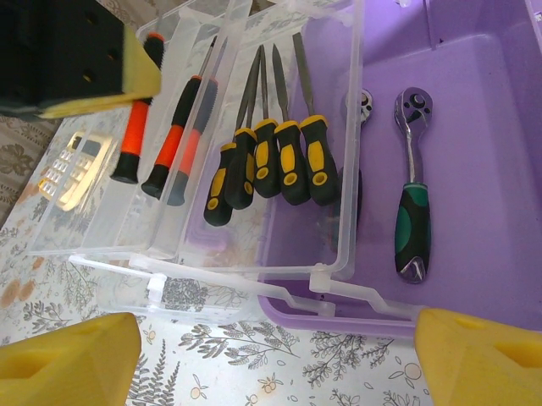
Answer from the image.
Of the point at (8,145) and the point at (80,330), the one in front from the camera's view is the point at (80,330).
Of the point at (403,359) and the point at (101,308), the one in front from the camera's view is the point at (403,359).
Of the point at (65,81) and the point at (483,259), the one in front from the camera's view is the point at (65,81).
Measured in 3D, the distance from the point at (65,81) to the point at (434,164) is 235 mm.
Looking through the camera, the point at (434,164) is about 245 mm away.
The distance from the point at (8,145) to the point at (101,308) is 524 mm.
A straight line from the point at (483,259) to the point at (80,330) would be 214 mm long.
